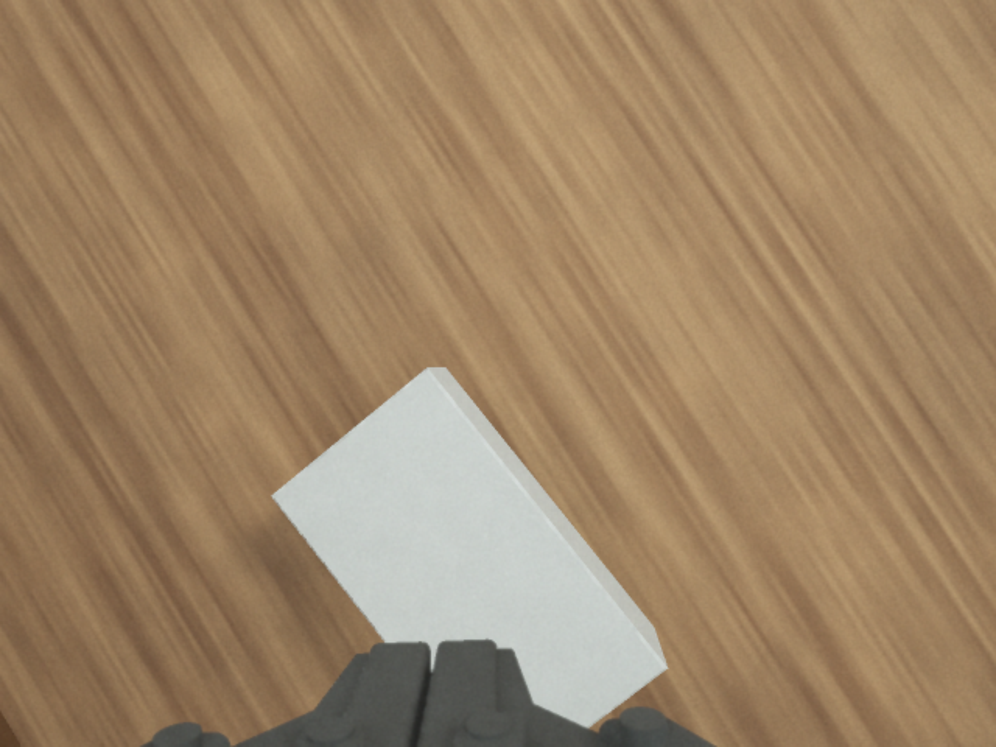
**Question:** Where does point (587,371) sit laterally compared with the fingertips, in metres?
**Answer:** 0.031 metres right

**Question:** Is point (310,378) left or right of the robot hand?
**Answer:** Left

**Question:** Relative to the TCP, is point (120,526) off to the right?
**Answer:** No

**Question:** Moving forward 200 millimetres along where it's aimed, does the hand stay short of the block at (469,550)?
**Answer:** No

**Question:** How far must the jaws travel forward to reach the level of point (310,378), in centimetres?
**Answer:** About 10.0 centimetres

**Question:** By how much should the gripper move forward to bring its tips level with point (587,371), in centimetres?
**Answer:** About 9.3 centimetres

